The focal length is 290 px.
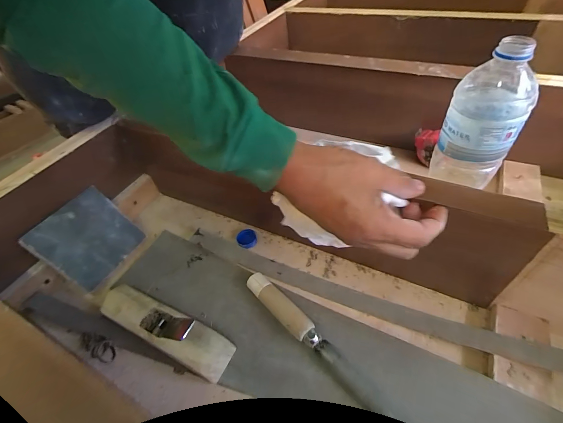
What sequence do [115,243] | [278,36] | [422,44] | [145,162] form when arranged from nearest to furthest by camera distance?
1. [115,243]
2. [145,162]
3. [422,44]
4. [278,36]

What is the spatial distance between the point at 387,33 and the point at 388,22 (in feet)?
0.086

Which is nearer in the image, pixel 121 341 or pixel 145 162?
pixel 121 341

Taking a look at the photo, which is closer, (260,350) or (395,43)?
(260,350)

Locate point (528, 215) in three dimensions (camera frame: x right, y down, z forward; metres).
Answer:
(0.227, 0.004, 0.269)

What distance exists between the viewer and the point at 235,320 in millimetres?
374

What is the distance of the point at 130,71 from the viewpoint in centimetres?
23.5

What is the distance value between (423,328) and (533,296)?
0.118m

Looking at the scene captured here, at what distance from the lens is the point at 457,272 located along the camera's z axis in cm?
36.7

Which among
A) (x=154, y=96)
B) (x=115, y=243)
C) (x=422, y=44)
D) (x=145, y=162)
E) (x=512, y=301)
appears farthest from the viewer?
(x=422, y=44)

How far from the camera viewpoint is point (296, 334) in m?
0.340

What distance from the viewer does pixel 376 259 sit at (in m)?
0.420

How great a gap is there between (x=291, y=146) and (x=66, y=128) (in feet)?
1.272

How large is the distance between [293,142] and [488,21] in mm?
676

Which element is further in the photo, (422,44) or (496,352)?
(422,44)

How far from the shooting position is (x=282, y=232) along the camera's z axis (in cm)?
46.5

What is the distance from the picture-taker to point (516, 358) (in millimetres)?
304

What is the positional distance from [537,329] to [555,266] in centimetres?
9.0

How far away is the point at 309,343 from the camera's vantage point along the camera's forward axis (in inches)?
13.06

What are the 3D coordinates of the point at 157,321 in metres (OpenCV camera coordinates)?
(-0.154, 0.137, 0.364)

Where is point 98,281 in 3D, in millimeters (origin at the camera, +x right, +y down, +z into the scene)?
(-260, 100, 415)

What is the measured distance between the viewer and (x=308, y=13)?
0.772 meters

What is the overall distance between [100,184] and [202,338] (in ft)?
1.006
